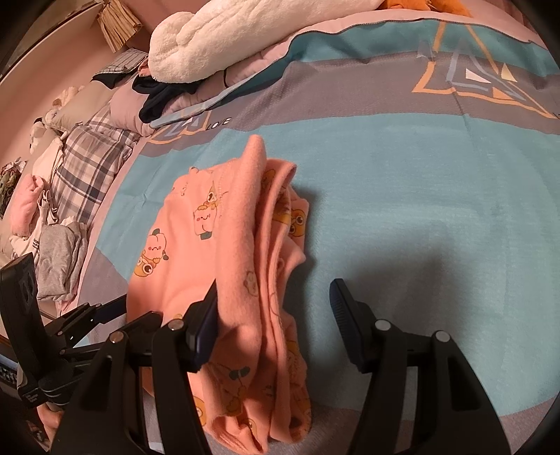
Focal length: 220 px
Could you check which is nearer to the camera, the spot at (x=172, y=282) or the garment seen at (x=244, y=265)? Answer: the garment seen at (x=244, y=265)
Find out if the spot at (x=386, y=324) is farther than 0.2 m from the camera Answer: no
